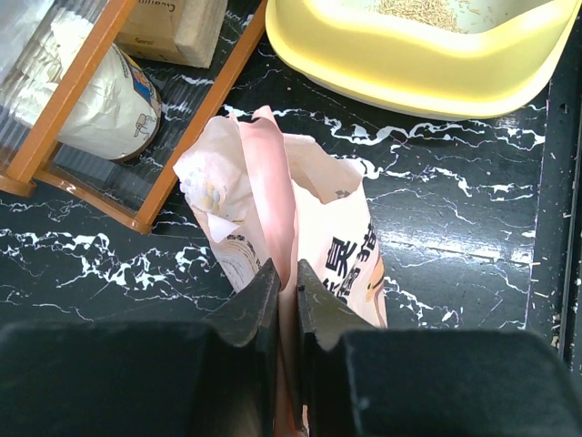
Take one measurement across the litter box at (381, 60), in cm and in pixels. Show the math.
Actual span ≈ 24.8 cm
Edges: (283, 60), (557, 60)
Span in pixels = 557 - 283 = 274 px
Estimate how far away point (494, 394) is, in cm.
3.0
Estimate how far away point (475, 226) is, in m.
0.384
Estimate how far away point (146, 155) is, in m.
0.450
